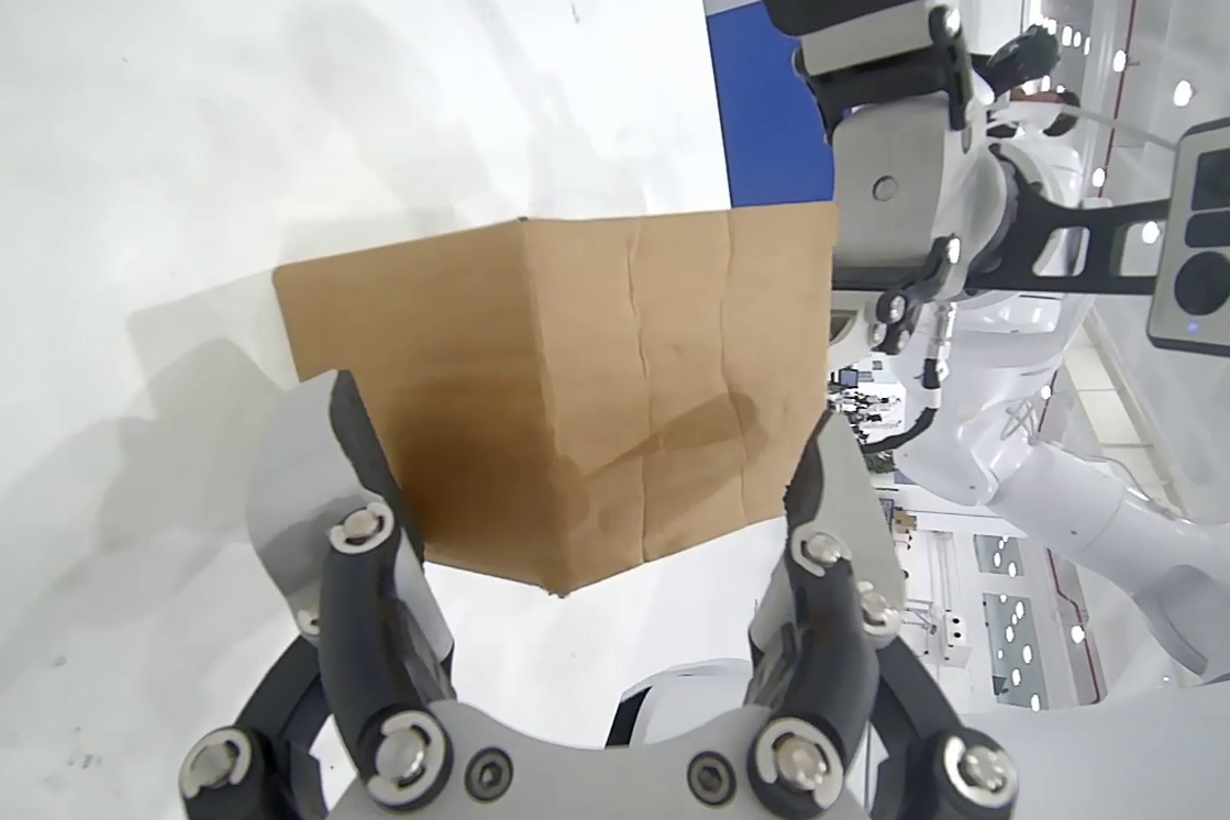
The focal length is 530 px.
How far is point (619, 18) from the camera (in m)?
0.323
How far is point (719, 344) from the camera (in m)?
0.128
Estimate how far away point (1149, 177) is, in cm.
501.1
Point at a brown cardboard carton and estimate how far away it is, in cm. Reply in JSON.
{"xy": [586, 398], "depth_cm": 11.0}
